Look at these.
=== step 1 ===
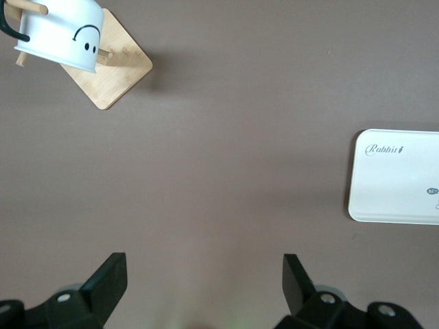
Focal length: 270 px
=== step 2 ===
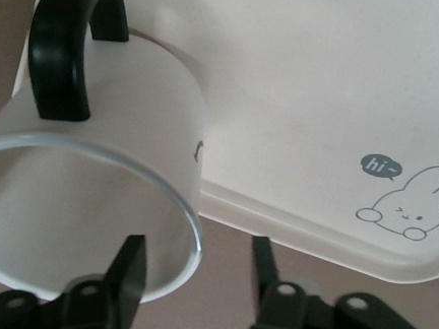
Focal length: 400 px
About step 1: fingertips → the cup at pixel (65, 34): 326 millimeters
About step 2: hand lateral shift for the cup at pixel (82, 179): Left: 63 millimeters
